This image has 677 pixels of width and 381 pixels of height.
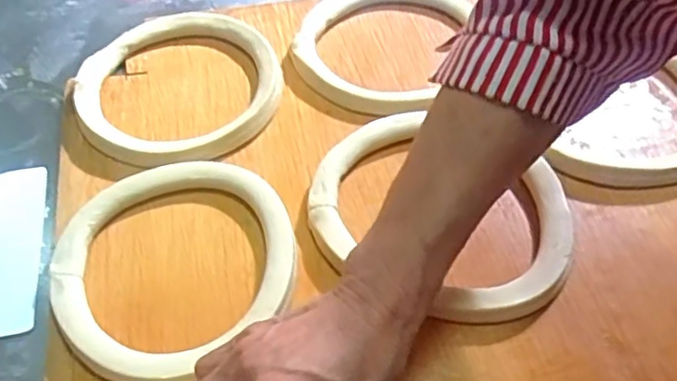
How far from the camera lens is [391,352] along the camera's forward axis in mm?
320

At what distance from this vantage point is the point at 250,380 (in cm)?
30.4

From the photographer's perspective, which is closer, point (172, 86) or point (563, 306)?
point (563, 306)

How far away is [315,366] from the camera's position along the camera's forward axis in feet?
1.004

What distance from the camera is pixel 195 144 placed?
1.630 ft

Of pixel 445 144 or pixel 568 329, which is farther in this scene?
pixel 568 329

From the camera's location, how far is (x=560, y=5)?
1.066ft

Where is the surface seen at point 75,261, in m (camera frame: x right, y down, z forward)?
(-0.185, 0.050, 0.427)

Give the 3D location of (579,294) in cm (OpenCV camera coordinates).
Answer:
(15.6, 6.8, 43.6)

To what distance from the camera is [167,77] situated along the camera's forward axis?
0.569 m

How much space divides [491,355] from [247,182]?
8.12 inches

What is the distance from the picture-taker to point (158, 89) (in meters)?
0.560

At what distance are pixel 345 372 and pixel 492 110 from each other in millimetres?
150

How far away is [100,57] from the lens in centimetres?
56.5

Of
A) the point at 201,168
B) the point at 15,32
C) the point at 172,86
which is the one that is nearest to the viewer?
the point at 201,168

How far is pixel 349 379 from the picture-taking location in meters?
0.309

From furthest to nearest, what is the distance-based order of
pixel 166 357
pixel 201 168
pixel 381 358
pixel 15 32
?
pixel 15 32, pixel 201 168, pixel 166 357, pixel 381 358

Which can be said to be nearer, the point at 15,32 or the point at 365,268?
the point at 365,268

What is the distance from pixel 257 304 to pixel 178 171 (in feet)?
0.440

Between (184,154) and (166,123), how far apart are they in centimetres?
5.9

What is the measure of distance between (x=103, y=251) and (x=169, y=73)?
0.642 feet

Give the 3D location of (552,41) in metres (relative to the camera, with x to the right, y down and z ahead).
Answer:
(0.104, -0.073, 0.329)

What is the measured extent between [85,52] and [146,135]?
0.501 feet
